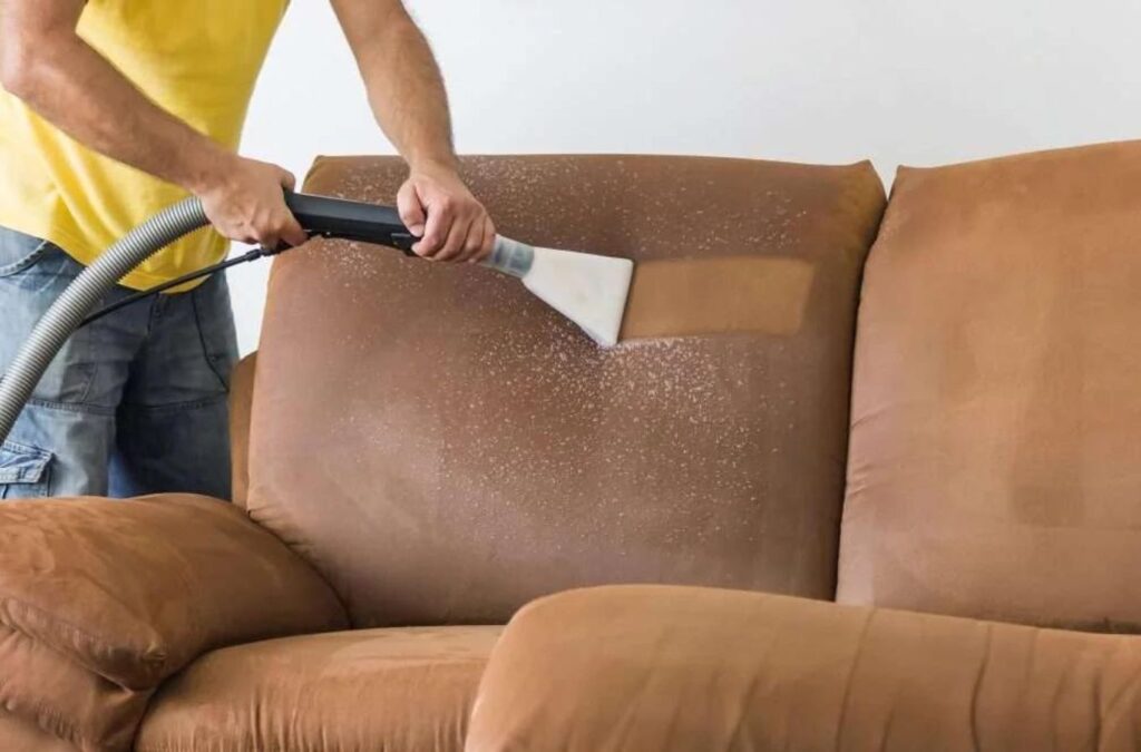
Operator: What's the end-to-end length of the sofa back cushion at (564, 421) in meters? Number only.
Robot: 0.68
